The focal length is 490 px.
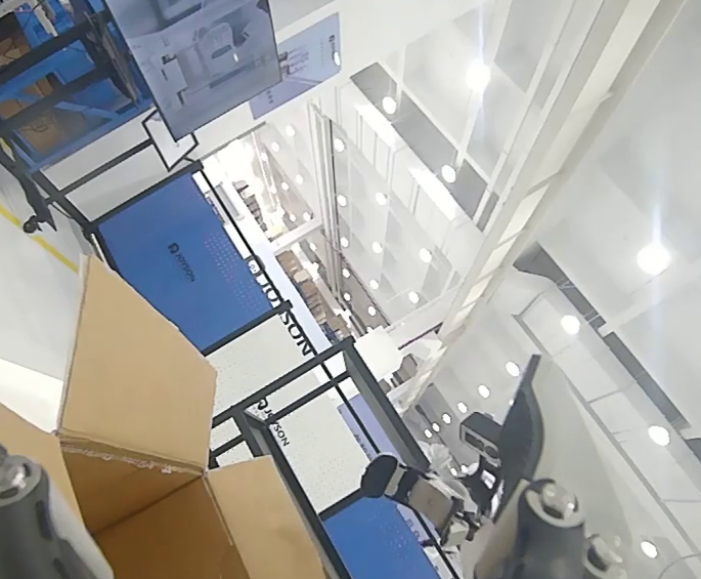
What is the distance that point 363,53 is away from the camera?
411.7 centimetres

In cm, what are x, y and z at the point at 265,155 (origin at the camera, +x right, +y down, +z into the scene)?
(-103.7, -162.6, 605.1)

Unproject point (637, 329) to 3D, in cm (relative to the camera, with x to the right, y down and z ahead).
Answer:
(321.1, 45.6, 580.6)

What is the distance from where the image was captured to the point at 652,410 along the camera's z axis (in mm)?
5930

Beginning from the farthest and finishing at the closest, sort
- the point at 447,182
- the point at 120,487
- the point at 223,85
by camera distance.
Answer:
the point at 447,182
the point at 223,85
the point at 120,487

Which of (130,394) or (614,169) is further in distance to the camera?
(614,169)

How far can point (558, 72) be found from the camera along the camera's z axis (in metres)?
4.67

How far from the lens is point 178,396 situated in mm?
439

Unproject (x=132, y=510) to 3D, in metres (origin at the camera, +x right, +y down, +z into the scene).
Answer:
(-0.243, 0.247, 0.501)

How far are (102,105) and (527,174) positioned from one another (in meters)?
4.07

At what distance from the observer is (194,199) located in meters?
3.92

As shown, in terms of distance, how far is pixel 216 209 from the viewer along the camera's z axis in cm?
387.4

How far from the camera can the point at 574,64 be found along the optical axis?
453.8 centimetres

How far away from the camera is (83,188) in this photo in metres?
3.47

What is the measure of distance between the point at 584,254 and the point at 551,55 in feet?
7.40

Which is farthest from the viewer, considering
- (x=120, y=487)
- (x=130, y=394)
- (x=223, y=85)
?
(x=223, y=85)

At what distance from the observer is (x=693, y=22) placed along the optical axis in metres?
4.25

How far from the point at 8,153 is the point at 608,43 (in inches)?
179.29

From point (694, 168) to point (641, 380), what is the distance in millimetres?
2583

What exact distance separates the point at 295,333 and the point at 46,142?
2.03 meters

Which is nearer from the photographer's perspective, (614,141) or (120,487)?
(120,487)

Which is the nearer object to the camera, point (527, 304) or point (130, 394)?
point (130, 394)

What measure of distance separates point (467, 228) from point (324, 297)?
1.95 m
